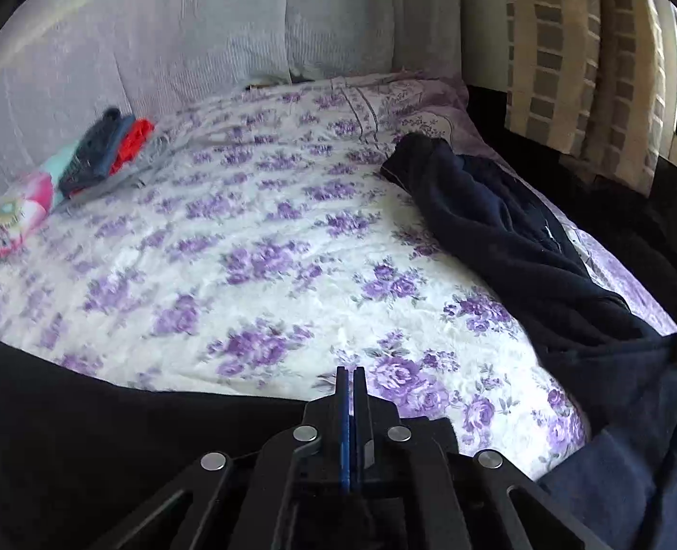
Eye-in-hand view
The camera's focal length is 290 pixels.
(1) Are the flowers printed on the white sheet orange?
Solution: No, they're purple.
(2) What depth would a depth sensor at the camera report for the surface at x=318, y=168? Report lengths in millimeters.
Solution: 436
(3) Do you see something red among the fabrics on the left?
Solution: Yes, there is a red piece of fabric there.
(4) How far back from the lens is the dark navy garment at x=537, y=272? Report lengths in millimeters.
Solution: 173
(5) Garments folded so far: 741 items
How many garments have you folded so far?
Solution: 741 items
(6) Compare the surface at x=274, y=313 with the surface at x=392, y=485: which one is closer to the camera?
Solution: surface at x=392, y=485
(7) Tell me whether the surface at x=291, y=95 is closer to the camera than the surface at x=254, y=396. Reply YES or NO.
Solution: NO
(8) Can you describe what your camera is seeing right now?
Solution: My gripper is in front of a bed with a floral sheet, with dark clothing lying on the right side and a few folded colorful fabrics at the far left.
